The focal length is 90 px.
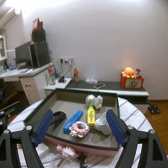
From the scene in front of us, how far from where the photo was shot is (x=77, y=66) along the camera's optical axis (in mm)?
1316

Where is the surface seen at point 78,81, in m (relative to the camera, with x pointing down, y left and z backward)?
(-0.035, 0.078, -1.336)

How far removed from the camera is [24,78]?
0.93 meters

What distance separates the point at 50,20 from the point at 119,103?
1.48 m

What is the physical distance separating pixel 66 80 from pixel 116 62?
0.81m

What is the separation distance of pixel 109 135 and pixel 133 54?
123.8 centimetres

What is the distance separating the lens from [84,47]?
1.18 meters

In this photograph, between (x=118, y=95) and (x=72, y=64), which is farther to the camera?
(x=72, y=64)

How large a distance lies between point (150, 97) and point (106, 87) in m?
1.02

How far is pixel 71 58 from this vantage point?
127.5cm

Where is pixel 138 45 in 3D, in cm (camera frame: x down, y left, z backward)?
(-58.3, -82.0, -99.4)

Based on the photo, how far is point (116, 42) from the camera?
3.466 ft

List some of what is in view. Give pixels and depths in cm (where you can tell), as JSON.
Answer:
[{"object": "tray", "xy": [116, 104]}, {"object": "yellow highlighter", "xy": [91, 115], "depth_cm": 26.6}, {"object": "pink block model", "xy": [80, 129], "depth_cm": 21.6}, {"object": "silver-headed figurine", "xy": [93, 100], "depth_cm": 32.5}, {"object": "white holder", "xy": [103, 123]}, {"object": "blue highlighter", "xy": [73, 120], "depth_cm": 26.2}]

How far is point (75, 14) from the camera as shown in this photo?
0.96 meters

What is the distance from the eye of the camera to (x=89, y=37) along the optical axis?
1.10 meters

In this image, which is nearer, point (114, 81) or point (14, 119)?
point (14, 119)

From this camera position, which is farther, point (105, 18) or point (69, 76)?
point (69, 76)

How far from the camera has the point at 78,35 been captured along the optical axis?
3.628 feet
